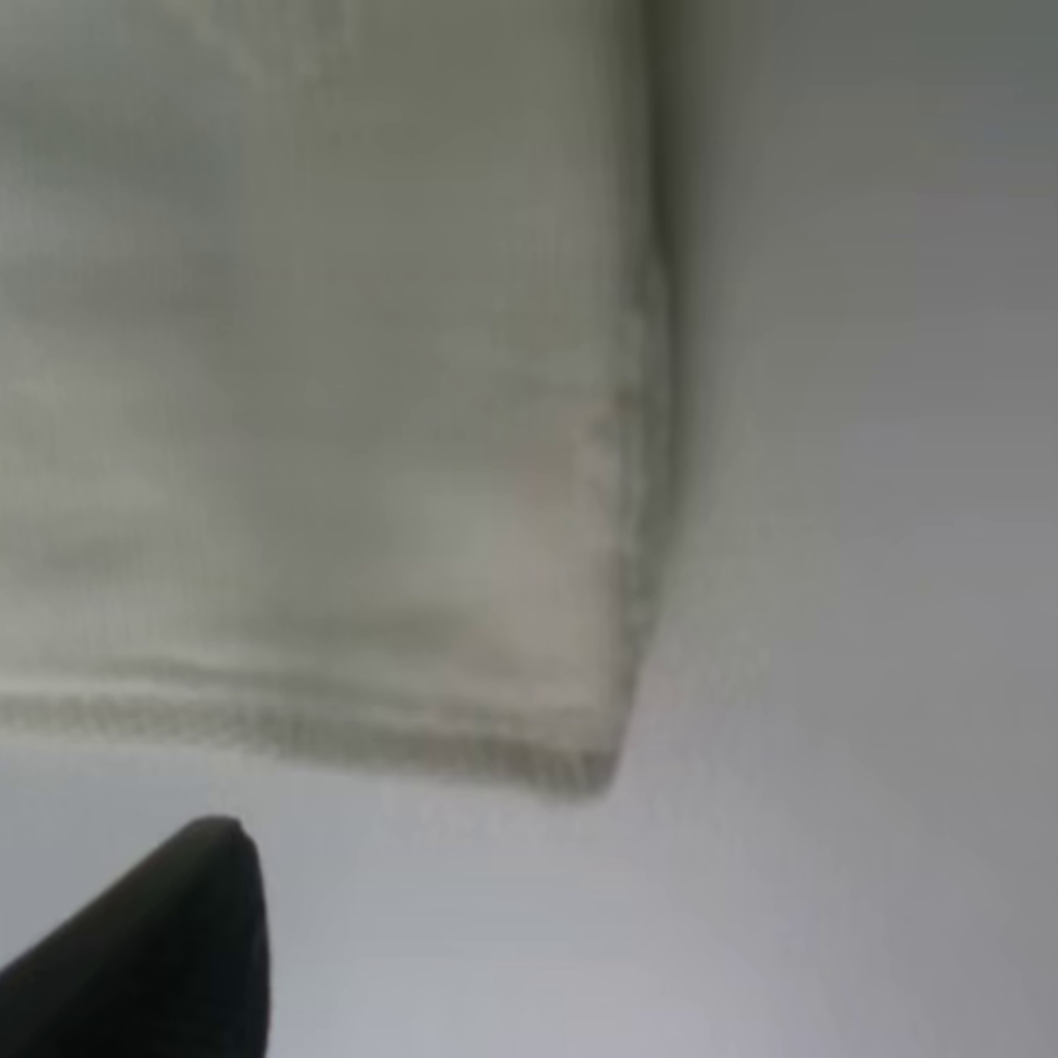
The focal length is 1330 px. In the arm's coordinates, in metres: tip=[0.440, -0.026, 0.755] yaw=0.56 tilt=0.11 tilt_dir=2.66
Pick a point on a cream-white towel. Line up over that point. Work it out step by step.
Cream-white towel: at (283, 441)
Where the gripper would land: (685, 771)
Offset right in the image: about -0.039 m
Offset up in the image: about 0.036 m
Image right, in the arm's axes = (cos(yaw), sin(yaw)) = (cos(0.56), sin(0.56)) = (0.847, 0.531)
Image up, in the arm's axes = (-sin(yaw), cos(yaw)) = (-0.531, 0.847)
Move = offset right * image right + offset up * image up = -0.039 * (0.847, 0.531) + 0.036 * (-0.531, 0.847) = (-0.052, 0.010) m
New position = tip + move = (0.440, -0.026) + (-0.052, 0.010) = (0.388, -0.016) m
Length of the move = sqrt((-0.052)^2 + 0.010^2) = 0.053 m
Lined up to begin with (within 0.02 m)? 0.053 >= 0.02, so no
